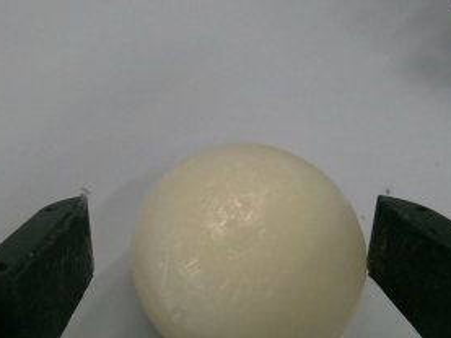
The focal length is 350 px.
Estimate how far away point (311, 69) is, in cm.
17.4
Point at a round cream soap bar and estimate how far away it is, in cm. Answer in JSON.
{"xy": [249, 247], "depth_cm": 9.3}
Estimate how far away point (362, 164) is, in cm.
15.1
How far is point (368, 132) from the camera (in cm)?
15.9
